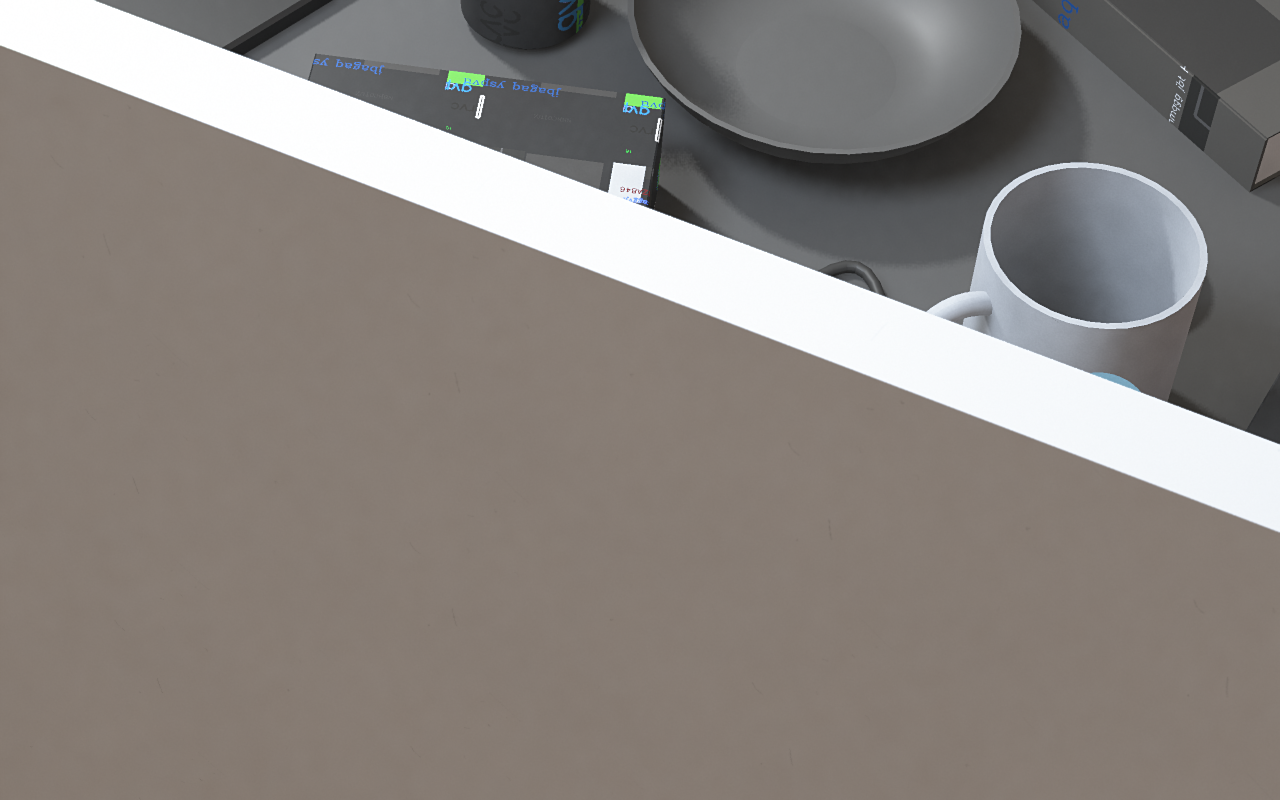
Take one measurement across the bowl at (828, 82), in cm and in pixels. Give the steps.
True size ~ 15.8 cm
Opposite edges: (659, 82), (1005, 82)
Size in pixels = 1005 - 659 = 346 px
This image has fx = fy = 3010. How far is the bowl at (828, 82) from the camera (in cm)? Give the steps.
Depth = focal length * true size / size in pixels = 3010 * 15.8 / 346 = 137.5 cm
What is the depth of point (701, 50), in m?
1.419
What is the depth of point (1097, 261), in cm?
128.5
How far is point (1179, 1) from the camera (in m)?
1.417
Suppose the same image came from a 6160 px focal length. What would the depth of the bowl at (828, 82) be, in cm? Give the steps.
Depth = focal length * true size / size in pixels = 6160 * 15.8 / 346 = 281.3 cm
